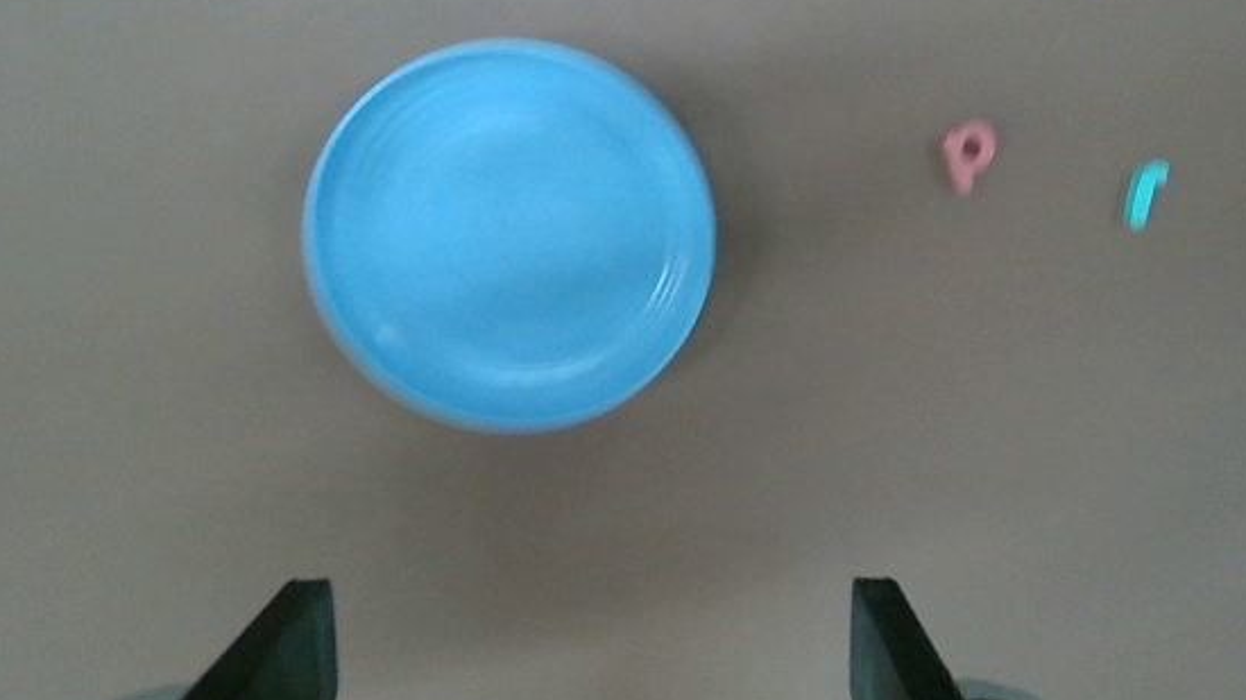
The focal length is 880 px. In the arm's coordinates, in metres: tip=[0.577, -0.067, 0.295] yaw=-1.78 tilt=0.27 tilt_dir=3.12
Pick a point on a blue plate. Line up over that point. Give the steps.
Blue plate: at (508, 234)
Spot straight below the gripper: (596, 184)
Error right in the image ≈ -0.046 m
Error up in the image ≈ -0.025 m
Image right, in the arm's axes = (cos(yaw), sin(yaw)) = (cos(-1.78), sin(-1.78)) = (-0.208, -0.978)
Image up, in the arm's axes = (-sin(yaw), cos(yaw)) = (0.978, -0.208)
Move = error right · image right + error up · image up = -0.046 · (-0.208, -0.978) + (-0.025) · (0.978, -0.208) = (-0.015, 0.050) m
Target = tip + move = (0.577, -0.067) + (-0.015, 0.050) = (0.562, -0.017) m
Length of the move = √((-0.015)² + 0.050²) = 0.052 m
Lined up before the move (within 0.02 m)? 0.052 ≥ 0.02, so no
